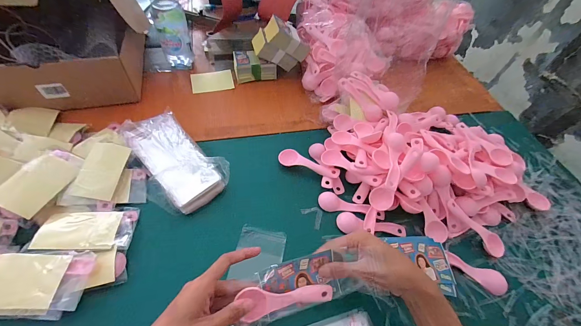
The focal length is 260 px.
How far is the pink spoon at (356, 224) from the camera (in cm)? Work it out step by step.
Edge pixels: (336, 224), (403, 227)
Physical size across the view ≈ 11.2 cm
Size in pixels = √((403 − 336)² + (227 − 224)²) = 67 px
Depth = focal length × physical size ÷ size in pixels = 260 × 11.2 ÷ 67 = 43.5 cm
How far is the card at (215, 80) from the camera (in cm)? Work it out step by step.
Edge pixels: (191, 84), (233, 79)
Physical size across the view ≈ 9.7 cm
Size in pixels = √((233 − 191)² + (84 − 79)²) = 42 px
Depth = focal length × physical size ÷ size in pixels = 260 × 9.7 ÷ 42 = 60.0 cm
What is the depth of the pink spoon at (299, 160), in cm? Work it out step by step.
Edge pixels: (278, 155), (340, 171)
Physical size across the view ≈ 11.8 cm
Size in pixels = √((340 − 278)² + (171 − 155)²) = 64 px
Depth = focal length × physical size ÷ size in pixels = 260 × 11.8 ÷ 64 = 47.9 cm
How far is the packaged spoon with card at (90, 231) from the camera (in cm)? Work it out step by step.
Edge pixels: (38, 229), (135, 228)
Physical size across the view ≈ 13.7 cm
Size in pixels = √((135 − 38)² + (229 − 228)²) = 97 px
Depth = focal length × physical size ÷ size in pixels = 260 × 13.7 ÷ 97 = 36.7 cm
